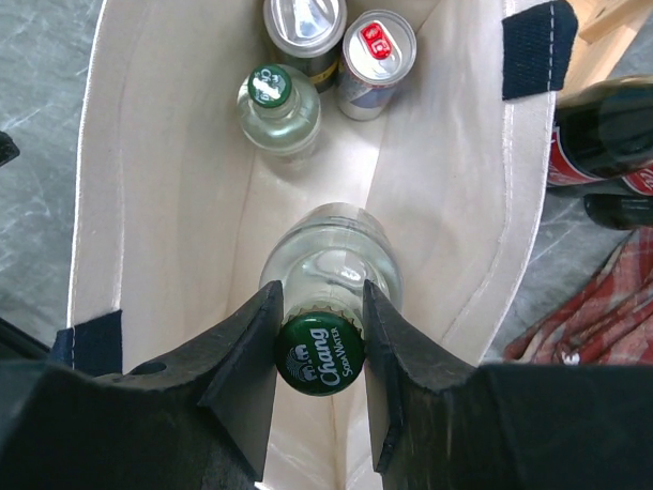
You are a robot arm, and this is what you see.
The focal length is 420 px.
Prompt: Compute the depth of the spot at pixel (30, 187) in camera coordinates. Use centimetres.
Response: Around 42.5 cm.

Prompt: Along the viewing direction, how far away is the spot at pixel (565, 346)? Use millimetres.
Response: Maybe 415 mm.

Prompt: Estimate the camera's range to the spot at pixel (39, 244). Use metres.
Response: Somewhere near 0.430 m.

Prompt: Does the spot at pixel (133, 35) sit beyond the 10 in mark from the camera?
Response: No

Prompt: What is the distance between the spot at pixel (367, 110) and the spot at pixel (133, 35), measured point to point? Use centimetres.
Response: It comes to 22.5 cm.

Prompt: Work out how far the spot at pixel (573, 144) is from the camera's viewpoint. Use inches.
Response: Close to 10.0 in.

